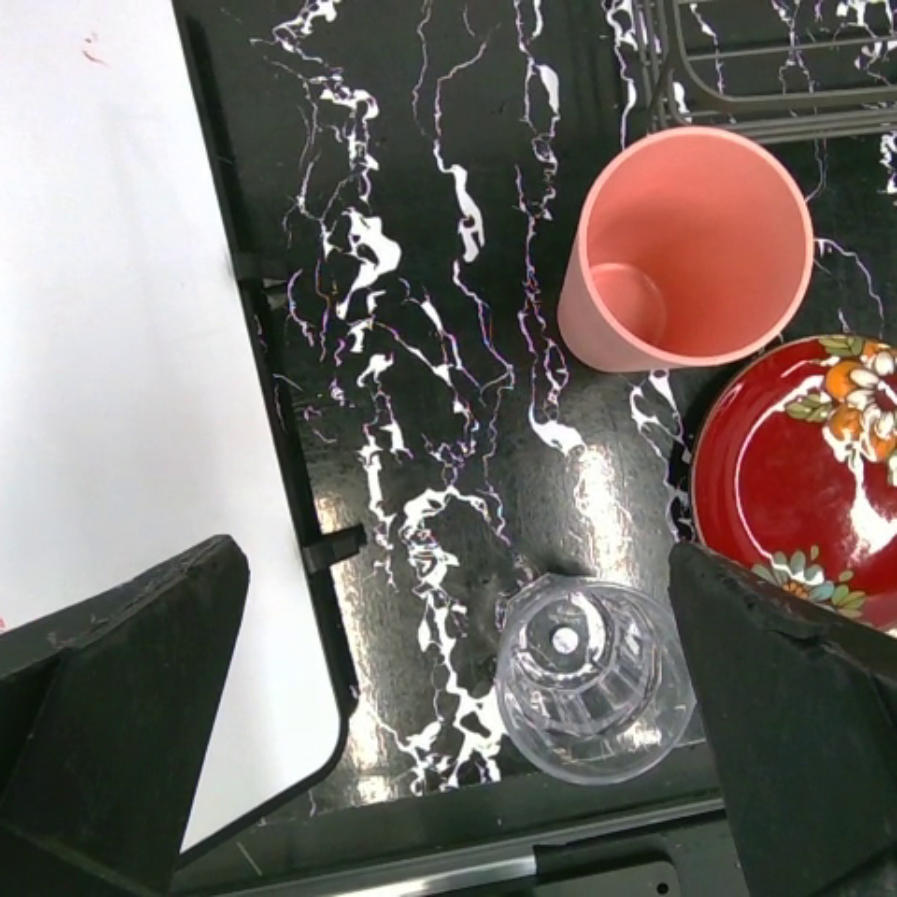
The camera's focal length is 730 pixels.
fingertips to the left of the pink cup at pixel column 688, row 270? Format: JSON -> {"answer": true}
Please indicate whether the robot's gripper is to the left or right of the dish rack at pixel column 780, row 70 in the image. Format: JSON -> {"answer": "left"}
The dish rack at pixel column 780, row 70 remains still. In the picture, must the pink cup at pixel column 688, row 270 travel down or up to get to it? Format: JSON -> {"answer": "up"}
